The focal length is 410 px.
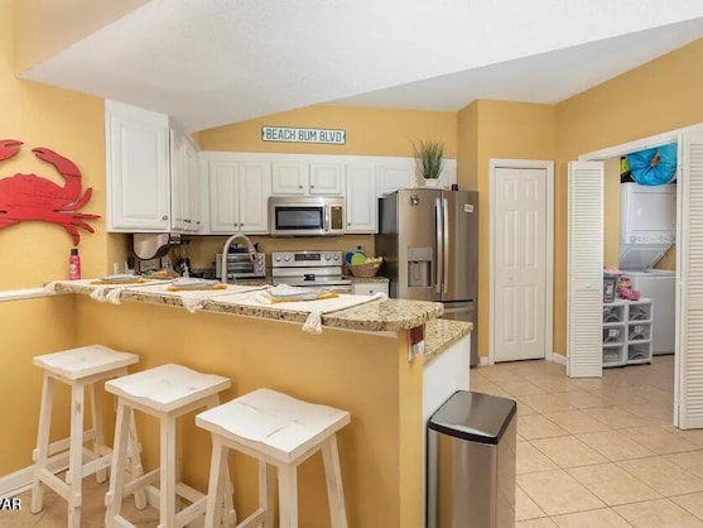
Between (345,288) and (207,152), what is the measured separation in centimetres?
192

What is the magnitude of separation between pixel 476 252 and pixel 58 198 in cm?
352

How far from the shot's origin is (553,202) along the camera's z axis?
14.6 feet

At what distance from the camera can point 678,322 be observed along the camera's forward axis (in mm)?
2975

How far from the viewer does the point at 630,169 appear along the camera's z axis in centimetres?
470

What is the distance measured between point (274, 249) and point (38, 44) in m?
2.67

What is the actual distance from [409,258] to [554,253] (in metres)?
1.65

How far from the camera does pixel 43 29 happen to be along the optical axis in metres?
2.01

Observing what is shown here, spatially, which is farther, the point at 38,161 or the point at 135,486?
the point at 38,161

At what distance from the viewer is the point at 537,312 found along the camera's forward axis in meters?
4.48

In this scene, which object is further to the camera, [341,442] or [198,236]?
[198,236]

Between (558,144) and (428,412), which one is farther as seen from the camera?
(558,144)

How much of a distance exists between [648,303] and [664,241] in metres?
1.16

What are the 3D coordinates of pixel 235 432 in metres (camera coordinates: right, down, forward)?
(-0.36, 0.52, 1.25)

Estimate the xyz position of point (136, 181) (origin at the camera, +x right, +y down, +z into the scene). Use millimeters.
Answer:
(-1431, -551, 2682)

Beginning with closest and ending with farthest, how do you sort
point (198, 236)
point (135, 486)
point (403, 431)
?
point (403, 431), point (135, 486), point (198, 236)

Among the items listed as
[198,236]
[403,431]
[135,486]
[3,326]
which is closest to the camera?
[403,431]

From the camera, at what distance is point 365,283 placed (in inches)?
159

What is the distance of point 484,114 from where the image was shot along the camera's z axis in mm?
4272

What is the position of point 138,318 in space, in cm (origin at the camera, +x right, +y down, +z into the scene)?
(-112, 29, 212)

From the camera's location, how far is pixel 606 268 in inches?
186

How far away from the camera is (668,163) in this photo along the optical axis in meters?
4.27

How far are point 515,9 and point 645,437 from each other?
109 inches
